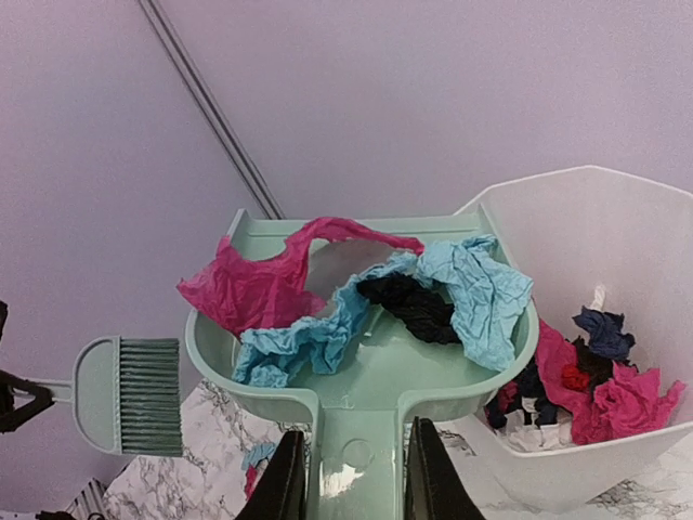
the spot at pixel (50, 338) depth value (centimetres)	53.6
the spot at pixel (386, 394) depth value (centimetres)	13.0
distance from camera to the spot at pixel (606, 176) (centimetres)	22.7
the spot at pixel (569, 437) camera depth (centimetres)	23.5
